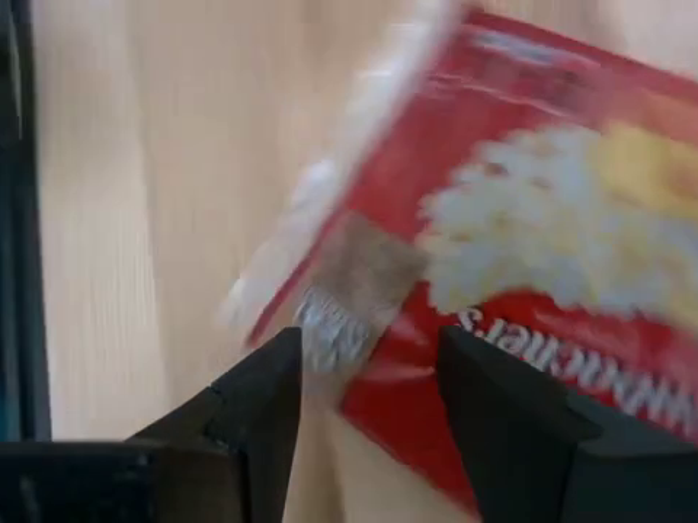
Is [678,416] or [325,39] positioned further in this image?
[325,39]

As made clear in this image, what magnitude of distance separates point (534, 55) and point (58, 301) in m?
0.148

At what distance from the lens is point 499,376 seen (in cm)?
8.0

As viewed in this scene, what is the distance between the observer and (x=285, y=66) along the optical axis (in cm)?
13.5

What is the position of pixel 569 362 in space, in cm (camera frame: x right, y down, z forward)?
(4.3, 2.0, 9.5)

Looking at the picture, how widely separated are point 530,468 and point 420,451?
0.035 meters

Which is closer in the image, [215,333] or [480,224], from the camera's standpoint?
[480,224]

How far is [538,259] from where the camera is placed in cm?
10.1

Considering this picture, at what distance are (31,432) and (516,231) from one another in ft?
0.479

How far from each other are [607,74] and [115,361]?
14.6cm

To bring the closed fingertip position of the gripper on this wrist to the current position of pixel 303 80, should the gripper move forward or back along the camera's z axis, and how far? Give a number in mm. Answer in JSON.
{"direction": "forward", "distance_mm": 24}

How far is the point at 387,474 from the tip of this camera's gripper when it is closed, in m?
0.032

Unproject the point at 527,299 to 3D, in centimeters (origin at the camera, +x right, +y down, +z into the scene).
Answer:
(3.7, 0.8, 10.0)

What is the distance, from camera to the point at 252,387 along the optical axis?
7.3 cm

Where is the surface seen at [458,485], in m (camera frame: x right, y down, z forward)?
(0.023, 0.046, 0.098)

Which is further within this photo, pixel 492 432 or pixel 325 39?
pixel 325 39

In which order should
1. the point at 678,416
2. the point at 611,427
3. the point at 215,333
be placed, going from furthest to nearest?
1. the point at 215,333
2. the point at 678,416
3. the point at 611,427

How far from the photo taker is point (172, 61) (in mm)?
144

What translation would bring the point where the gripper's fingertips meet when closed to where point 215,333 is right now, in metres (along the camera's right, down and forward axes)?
(-0.041, 0.000, 0.017)

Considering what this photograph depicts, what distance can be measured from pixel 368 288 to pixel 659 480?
6.9cm

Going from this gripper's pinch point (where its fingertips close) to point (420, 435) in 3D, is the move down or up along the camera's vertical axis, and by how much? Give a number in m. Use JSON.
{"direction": "down", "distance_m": 0.018}

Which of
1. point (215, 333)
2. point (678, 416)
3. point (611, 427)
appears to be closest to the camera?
point (611, 427)

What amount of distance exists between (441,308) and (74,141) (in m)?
0.127

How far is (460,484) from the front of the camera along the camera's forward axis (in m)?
0.098

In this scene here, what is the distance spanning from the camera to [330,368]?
0.107 meters

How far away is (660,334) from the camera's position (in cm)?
9.4

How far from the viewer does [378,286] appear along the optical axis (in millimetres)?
108
